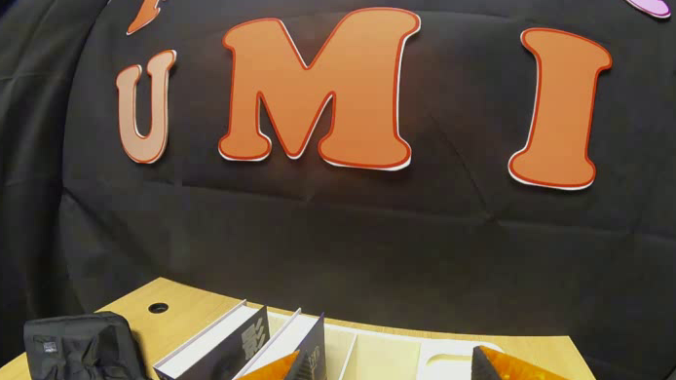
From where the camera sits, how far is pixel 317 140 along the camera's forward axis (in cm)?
49.3

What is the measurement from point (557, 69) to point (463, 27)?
5.92 inches

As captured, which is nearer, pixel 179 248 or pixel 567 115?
pixel 567 115

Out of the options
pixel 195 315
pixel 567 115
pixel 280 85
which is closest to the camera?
pixel 567 115

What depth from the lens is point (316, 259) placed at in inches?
22.51

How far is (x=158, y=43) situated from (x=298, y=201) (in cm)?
56.3

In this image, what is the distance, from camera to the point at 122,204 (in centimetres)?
74.4

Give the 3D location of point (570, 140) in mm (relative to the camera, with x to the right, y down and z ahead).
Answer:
(323, -92, 353)

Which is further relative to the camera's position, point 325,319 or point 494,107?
point 325,319

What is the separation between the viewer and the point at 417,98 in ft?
1.381

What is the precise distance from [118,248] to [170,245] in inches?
12.14

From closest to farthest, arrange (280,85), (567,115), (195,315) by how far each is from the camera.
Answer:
1. (567,115)
2. (280,85)
3. (195,315)

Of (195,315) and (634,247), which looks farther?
(195,315)

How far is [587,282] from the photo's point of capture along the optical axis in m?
0.397

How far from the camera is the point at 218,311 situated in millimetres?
635

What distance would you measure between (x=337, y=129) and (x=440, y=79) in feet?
0.571

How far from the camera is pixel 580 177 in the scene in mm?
361

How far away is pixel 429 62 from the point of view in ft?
1.318

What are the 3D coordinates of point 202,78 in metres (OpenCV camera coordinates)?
(-0.271, -0.254, 0.543)

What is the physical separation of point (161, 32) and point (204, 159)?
0.397 meters

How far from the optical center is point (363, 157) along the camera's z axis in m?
0.472

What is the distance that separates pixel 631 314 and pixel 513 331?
27.2cm

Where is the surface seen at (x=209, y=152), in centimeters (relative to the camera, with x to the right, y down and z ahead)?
(-25.3, -8.9, 58.1)
